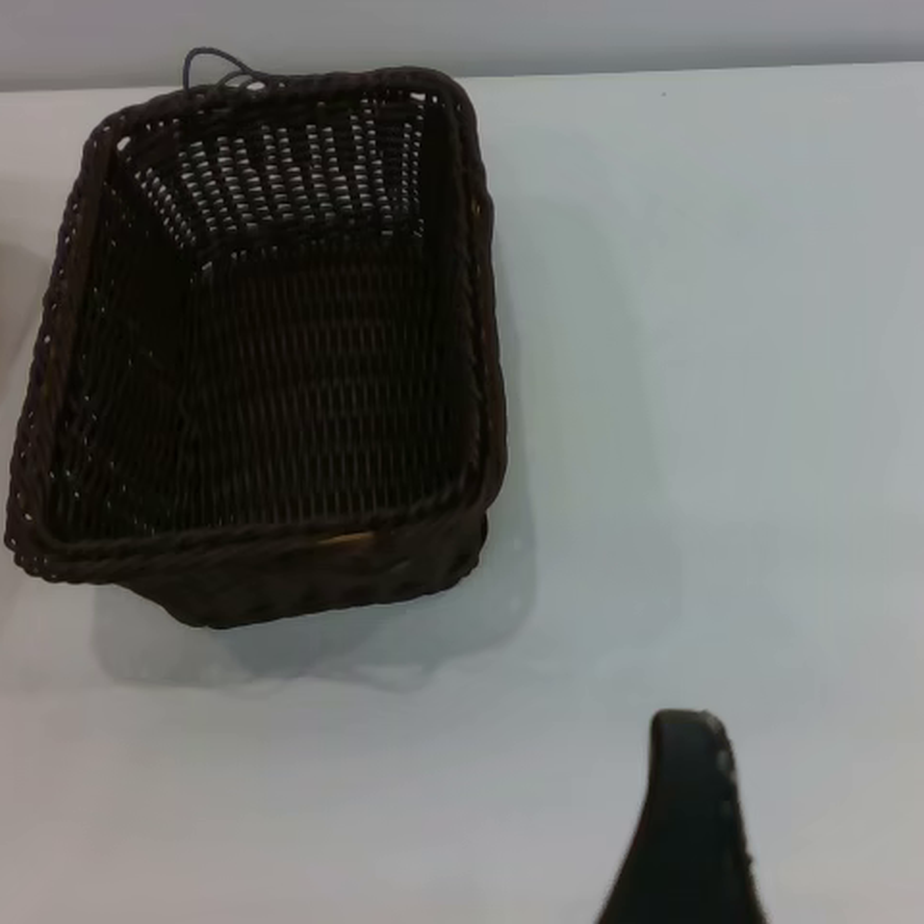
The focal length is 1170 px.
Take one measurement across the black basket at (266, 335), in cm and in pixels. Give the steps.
Real span: about 20.1 cm
Opposite edges: (40, 322), (500, 365)
Apparent span = sqrt((500 - 40)^2 + (365 - 322)^2) = 462 px
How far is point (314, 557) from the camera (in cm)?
45.9
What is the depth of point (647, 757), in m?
0.48
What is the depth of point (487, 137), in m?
0.70
